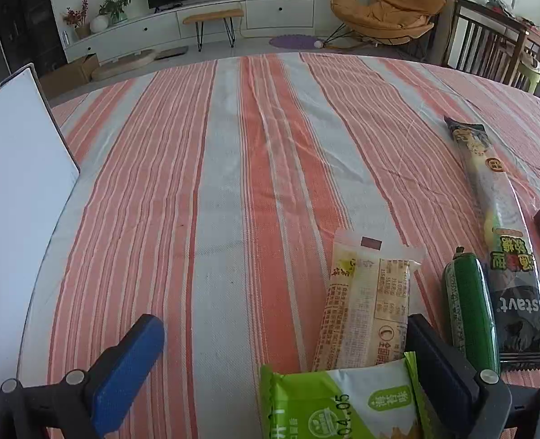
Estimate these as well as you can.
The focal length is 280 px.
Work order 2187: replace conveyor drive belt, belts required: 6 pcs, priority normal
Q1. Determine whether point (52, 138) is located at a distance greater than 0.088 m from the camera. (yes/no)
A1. Yes.

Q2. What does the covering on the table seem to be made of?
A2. Woven fabric

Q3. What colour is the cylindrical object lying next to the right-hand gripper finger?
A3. The cylindrical object is green.

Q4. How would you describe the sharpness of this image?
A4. Slightly soft and grainy

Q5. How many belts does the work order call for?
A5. The work order calls for 6 pieces.

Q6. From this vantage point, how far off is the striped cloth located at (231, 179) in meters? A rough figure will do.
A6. It's 0.17 m away.

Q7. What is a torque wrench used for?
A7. A torque wrench is used to tighten a bolt or nut to a specific torque.

